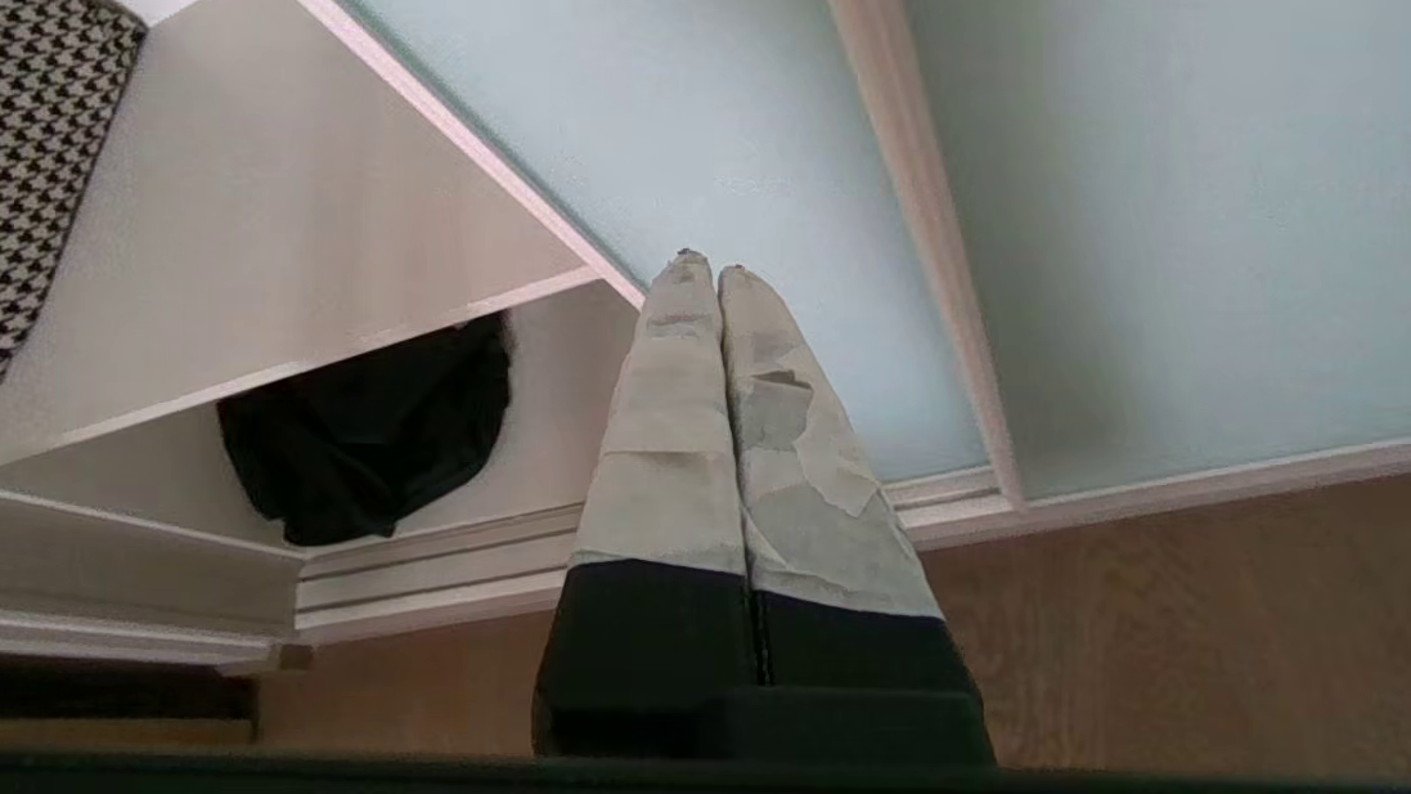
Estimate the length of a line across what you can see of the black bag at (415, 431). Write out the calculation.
Actual size ≈ 35.0 cm
Endpoints: (245, 486), (508, 402)
Apparent size = sqrt((508 - 245)^2 + (486 - 402)^2) = 276 px
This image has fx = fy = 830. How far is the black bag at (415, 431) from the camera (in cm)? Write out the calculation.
Depth = focal length * actual size / apparent size = 830 * 35.0 / 276 = 105.3 cm
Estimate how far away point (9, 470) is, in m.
0.820
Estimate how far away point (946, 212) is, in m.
0.337
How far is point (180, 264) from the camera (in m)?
0.716
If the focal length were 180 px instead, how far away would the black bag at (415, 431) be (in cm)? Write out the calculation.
Depth = focal length * actual size / apparent size = 180 * 35.0 / 276 = 22.8 cm
